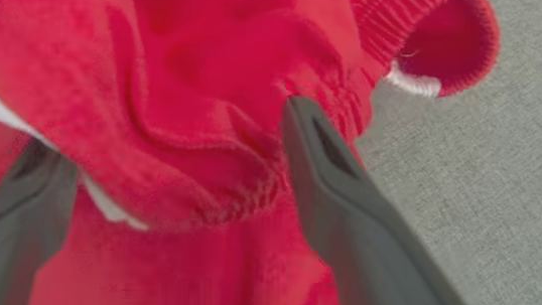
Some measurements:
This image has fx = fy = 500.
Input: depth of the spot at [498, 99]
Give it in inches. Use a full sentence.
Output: The distance from the camera to the spot at [498, 99] is 11.0 inches.
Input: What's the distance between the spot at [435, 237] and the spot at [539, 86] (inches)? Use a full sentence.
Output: Measured in 3D, the distance from the spot at [435, 237] to the spot at [539, 86] is 4.1 inches.
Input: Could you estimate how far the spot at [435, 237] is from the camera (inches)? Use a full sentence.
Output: The depth of the spot at [435, 237] is 9.7 inches.
